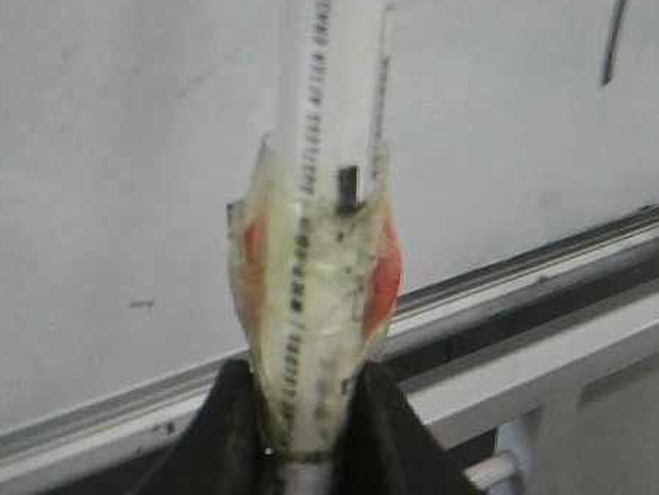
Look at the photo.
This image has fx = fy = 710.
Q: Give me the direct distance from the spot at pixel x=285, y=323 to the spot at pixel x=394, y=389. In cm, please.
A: 2.0 cm.
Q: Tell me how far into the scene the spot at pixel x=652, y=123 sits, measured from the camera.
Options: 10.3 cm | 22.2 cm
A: 22.2 cm
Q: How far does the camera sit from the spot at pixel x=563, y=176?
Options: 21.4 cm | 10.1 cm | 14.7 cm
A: 21.4 cm
